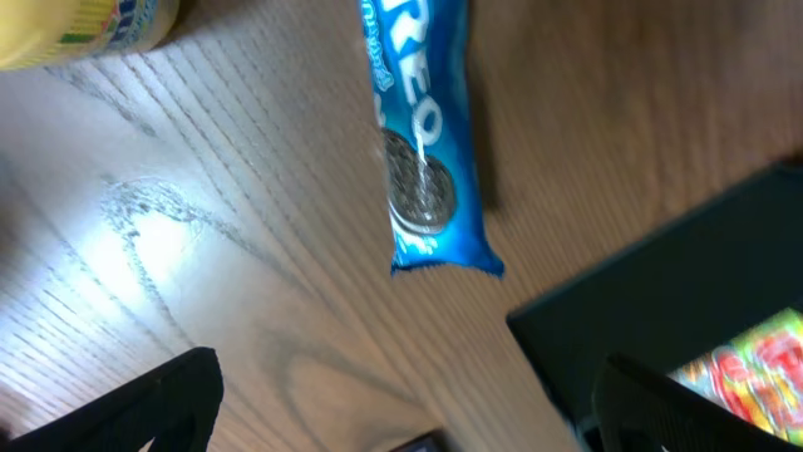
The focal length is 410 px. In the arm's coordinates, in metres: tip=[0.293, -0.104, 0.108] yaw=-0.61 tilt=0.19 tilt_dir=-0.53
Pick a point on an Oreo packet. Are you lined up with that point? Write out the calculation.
Oreo packet: pixel (424, 137)
Going straight down, the gripper lands at: (356, 193)
Offset right in the image ~ 0.022 m
Offset up in the image ~ 0.038 m
Image right, in the arm's axes = (cos(yaw), sin(yaw)) = (cos(-0.61), sin(-0.61)) = (0.820, -0.573)
Image up, in the arm's axes = (-sin(yaw), cos(yaw)) = (0.573, 0.820)
Move = offset right * image right + offset up * image up = 0.022 * (0.820, -0.573) + 0.038 * (0.573, 0.820) = (0.040, 0.019) m
Goal = tip + move = (0.293, -0.104) + (0.040, 0.019) = (0.333, -0.085) m
Length of the move = sqrt(0.040**2 + 0.019**2) = 0.044 m
Lined up (within 0.02 m)? 0.044 >= 0.02, so no
